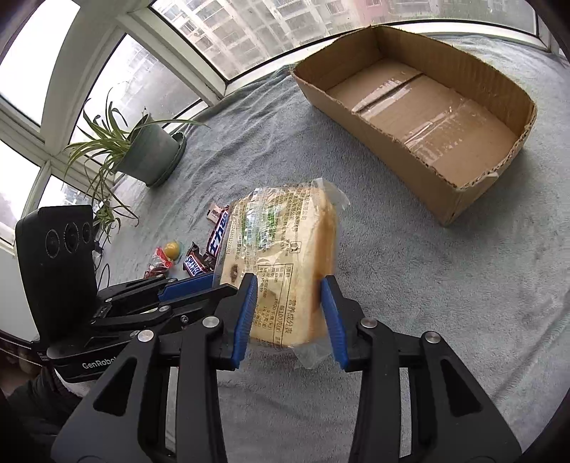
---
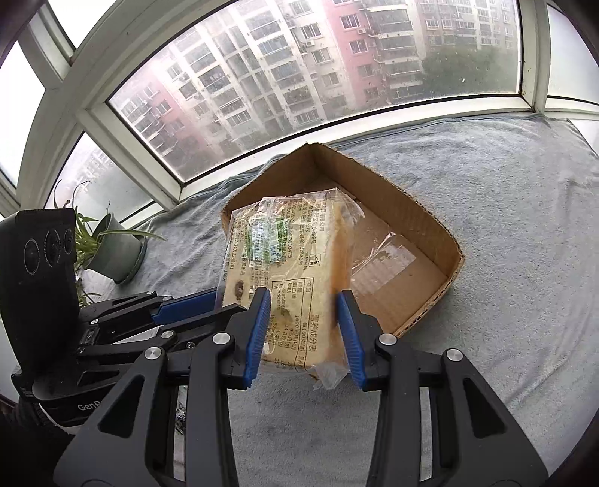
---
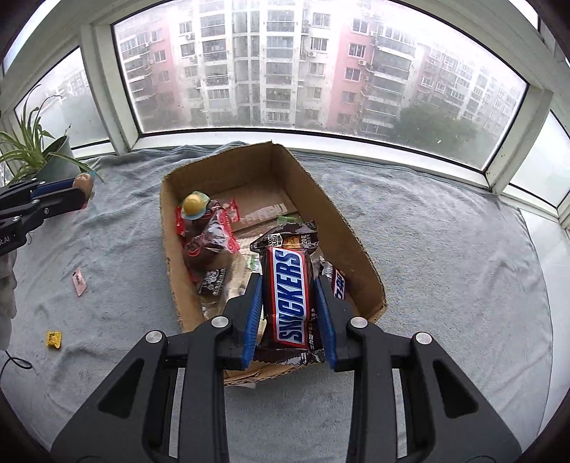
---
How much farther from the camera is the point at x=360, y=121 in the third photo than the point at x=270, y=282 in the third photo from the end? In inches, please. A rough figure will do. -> 9 in
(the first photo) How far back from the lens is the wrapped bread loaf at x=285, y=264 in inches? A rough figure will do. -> 5 in
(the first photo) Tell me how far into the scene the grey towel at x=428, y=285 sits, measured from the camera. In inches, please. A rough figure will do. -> 6 in
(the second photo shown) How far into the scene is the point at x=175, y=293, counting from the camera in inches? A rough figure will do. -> 13 in
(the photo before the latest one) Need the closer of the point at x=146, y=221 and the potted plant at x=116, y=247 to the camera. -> the potted plant at x=116, y=247
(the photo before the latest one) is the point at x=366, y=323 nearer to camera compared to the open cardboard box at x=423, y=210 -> yes
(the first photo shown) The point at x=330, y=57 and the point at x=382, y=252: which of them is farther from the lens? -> the point at x=330, y=57
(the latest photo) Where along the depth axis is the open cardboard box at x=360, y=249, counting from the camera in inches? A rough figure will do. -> 8 in
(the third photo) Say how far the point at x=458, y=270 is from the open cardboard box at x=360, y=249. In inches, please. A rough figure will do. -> 8 in
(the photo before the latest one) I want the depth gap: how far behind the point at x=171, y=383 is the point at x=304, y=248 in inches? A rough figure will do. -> 3 in
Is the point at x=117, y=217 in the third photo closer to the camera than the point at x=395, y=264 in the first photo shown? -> no
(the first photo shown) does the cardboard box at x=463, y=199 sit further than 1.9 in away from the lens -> yes
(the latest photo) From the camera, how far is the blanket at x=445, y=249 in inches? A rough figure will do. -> 10 in
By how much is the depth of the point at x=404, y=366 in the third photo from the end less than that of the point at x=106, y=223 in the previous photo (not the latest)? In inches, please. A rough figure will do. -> 14 in
